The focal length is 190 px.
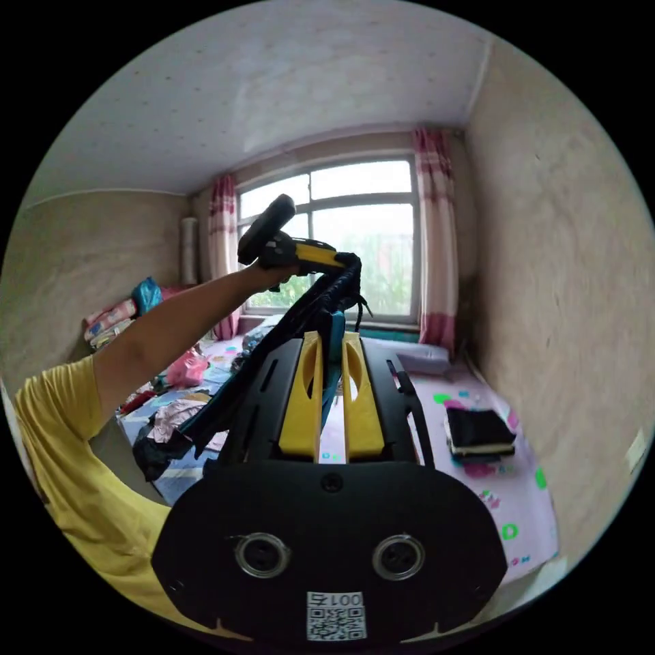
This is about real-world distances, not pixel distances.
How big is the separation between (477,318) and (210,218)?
3.661 m

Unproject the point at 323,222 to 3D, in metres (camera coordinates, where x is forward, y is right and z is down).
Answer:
(2.155, -0.081, -1.371)

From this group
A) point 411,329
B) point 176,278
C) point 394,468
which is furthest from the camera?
point 176,278

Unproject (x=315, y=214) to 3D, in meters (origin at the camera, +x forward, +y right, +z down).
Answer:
(2.142, -0.177, -1.490)

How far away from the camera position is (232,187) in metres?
2.157

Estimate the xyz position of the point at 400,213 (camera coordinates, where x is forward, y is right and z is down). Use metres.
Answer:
(1.769, 0.781, -1.309)

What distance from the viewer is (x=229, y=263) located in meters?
2.512

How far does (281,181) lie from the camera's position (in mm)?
2105

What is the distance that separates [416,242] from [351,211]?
830 mm

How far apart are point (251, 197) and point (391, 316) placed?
2.671 m

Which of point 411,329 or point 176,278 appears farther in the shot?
point 176,278

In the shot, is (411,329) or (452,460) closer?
(452,460)

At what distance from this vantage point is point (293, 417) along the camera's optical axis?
0.069 meters

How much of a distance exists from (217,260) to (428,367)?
2.969m

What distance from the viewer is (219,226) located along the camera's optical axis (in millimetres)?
2268

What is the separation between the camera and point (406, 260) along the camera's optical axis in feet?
6.476

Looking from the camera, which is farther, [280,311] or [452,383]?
[280,311]

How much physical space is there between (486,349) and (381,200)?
183.3 centimetres

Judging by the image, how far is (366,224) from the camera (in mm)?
1983

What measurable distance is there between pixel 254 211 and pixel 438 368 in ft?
10.041

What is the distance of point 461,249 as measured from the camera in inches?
57.23

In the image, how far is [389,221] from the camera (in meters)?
1.858

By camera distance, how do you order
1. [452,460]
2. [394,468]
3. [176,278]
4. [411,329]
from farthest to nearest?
[176,278], [411,329], [452,460], [394,468]
